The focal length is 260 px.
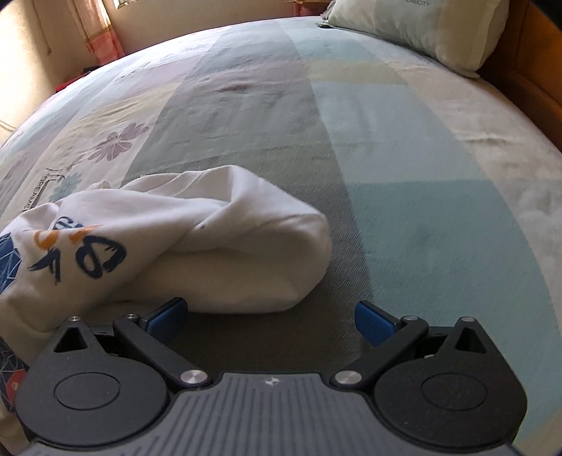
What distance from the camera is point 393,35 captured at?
0.488 meters

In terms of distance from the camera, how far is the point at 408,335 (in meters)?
0.074

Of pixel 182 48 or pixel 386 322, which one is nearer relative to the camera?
pixel 386 322

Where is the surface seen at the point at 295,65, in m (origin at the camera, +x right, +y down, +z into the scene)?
(0.046, -0.329, 0.409)

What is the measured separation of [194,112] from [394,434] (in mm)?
401

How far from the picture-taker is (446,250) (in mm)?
171

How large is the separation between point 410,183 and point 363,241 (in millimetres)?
84

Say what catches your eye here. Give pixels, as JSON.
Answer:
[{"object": "pale pillow", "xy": [421, 28]}]

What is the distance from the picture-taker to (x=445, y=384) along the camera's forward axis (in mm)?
46

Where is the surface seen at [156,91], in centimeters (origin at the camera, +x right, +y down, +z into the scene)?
(-23.3, -30.7, 43.4)

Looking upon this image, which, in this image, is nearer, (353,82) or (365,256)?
(365,256)

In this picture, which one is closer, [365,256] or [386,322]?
[386,322]

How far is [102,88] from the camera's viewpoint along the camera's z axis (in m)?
0.600

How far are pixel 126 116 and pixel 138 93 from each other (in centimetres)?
11.8

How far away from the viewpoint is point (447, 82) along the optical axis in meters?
0.349

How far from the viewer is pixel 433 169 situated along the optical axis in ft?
0.723

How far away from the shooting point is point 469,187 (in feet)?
0.662

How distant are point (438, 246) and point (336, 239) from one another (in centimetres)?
8.3
